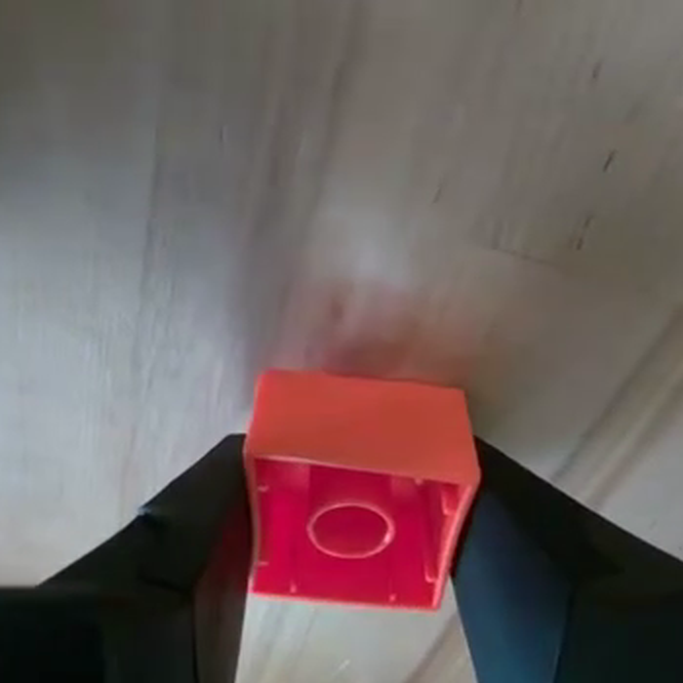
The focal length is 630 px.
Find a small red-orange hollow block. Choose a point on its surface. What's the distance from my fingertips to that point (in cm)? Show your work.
Where the fingertips would meet: pixel (348, 467), depth: about 11.0 cm
Small red-orange hollow block: pixel (354, 490), depth: about 9.2 cm
Ahead = object depth - fingertip depth = 9.2 - 11.0 = -1.8 cm
Right of the fingertips: about -0.1 cm
Down from the fingertips: about 0.0 cm
Distance = sqrt(ahead^2 + right^2 + down^2) = sqrt((-1.8)^2 + (-0.1)^2 + 0.0^2) = 1.8 cm
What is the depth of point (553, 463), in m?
0.108
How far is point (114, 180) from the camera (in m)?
0.091
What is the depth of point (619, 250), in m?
0.084
